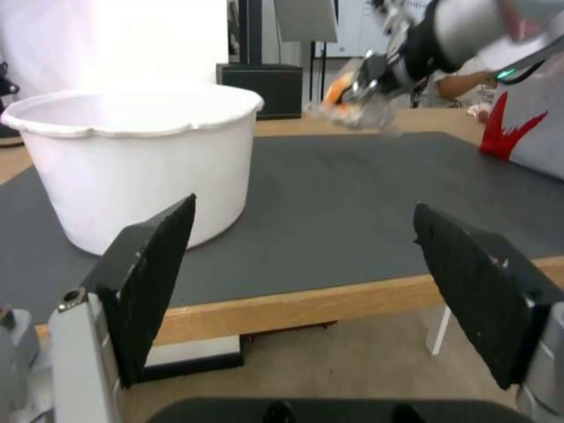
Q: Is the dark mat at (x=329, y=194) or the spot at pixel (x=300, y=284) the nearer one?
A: Between the dark mat at (x=329, y=194) and the spot at pixel (x=300, y=284), the lens is nearest to the spot at pixel (x=300, y=284).
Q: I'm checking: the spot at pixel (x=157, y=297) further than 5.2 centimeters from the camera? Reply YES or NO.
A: YES
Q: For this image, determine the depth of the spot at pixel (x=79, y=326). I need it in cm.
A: From the lens, the spot at pixel (x=79, y=326) is about 6.7 centimeters away.
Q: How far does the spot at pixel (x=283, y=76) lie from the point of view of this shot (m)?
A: Along the camera's viewing axis, the spot at pixel (x=283, y=76) is 0.707 meters out.
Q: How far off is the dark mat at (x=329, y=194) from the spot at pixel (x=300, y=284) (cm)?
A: A string stretched from the spot at pixel (x=300, y=284) to the dark mat at (x=329, y=194) would measure 15.9 centimeters.
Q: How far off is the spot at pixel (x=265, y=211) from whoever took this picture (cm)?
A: From where the picture was taken, the spot at pixel (x=265, y=211) is about 35.1 centimeters away.
